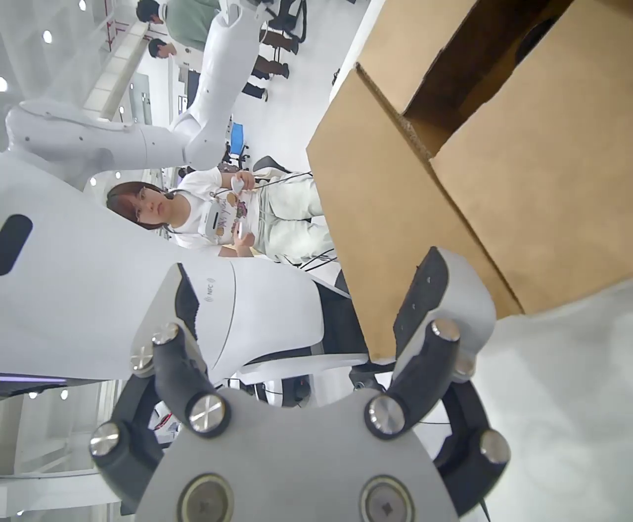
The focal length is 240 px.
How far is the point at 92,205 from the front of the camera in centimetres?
30.7

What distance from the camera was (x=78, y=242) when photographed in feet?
0.88

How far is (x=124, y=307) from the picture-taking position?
289 millimetres

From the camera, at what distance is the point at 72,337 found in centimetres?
24.8

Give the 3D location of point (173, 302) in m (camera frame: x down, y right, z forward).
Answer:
(0.020, -0.052, 0.093)

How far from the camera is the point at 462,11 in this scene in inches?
5.54

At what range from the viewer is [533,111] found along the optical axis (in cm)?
10.8

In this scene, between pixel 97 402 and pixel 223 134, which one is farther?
pixel 97 402

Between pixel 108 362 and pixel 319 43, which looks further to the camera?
pixel 319 43

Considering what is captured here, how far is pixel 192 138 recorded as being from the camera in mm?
518

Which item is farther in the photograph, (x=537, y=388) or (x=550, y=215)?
(x=537, y=388)

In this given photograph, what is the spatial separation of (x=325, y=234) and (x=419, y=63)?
0.72 m

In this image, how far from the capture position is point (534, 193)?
0.365 feet

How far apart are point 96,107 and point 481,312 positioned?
22.966 feet

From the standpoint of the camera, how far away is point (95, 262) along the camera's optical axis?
0.27m

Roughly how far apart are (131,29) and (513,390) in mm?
7578

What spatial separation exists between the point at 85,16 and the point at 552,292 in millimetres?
7249

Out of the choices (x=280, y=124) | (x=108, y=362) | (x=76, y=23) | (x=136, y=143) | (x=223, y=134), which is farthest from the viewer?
(x=76, y=23)

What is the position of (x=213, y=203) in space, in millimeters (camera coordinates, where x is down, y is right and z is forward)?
(-214, -400, 1024)

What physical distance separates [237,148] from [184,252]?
407.5cm

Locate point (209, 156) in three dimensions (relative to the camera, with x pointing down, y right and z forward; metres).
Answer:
(-0.234, -0.233, 0.570)

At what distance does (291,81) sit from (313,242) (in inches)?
99.34

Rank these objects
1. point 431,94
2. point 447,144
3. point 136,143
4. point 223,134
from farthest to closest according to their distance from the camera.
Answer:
1. point 223,134
2. point 136,143
3. point 431,94
4. point 447,144
